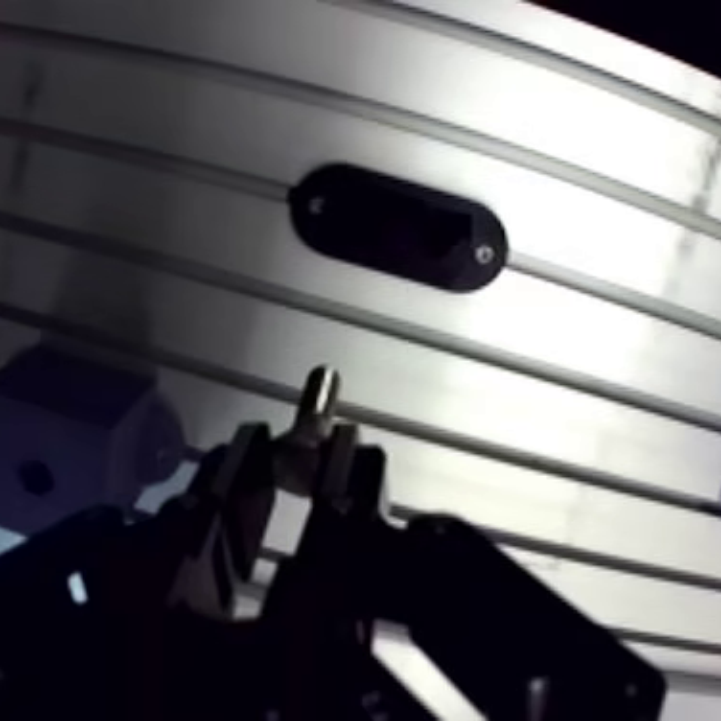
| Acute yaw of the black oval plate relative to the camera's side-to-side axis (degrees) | 16 |
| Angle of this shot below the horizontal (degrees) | 72 |
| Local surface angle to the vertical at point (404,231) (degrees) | 81 |
